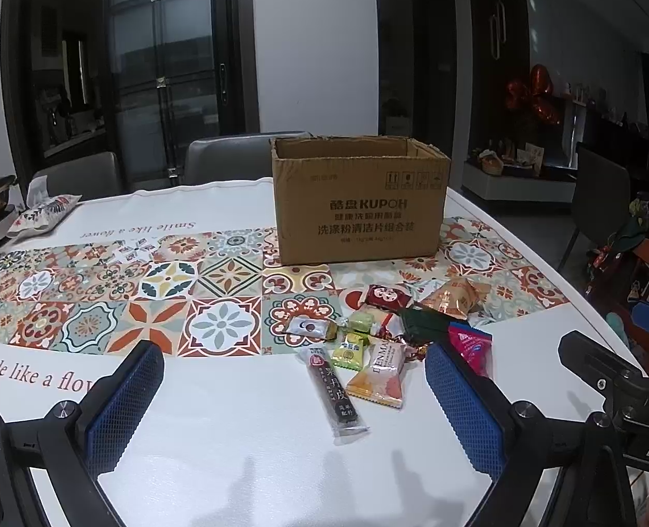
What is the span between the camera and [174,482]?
0.602 feet

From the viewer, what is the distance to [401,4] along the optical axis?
2731mm

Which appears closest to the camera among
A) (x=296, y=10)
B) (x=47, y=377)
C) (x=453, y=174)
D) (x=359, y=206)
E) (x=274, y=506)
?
(x=274, y=506)

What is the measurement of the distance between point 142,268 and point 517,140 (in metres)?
3.020

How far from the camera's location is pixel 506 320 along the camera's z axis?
13.56 inches

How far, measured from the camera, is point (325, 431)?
23.7cm

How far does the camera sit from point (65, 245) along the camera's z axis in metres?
0.499

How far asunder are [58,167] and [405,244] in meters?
1.073

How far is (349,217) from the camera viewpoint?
1.353 ft

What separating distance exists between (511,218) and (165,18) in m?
2.886

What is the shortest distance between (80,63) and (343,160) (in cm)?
407.7

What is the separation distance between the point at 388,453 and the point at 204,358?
200 millimetres

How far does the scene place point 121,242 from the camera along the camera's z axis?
1.669 feet

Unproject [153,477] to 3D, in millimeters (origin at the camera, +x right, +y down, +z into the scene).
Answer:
(-130, 173, 183)

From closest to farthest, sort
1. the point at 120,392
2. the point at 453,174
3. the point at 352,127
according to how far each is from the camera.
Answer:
the point at 120,392 → the point at 352,127 → the point at 453,174

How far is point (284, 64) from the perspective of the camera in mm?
1278

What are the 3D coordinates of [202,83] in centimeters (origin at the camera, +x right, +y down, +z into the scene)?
(-60.2, -91.6, 134.2)

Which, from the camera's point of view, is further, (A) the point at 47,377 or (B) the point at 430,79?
(B) the point at 430,79

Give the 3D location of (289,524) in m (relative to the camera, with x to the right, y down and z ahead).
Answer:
(-0.019, 0.185, 0.168)

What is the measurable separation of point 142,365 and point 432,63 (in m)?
3.606

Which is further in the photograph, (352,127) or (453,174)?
(453,174)

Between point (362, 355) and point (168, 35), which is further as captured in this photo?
point (168, 35)

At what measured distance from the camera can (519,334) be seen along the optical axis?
323 millimetres
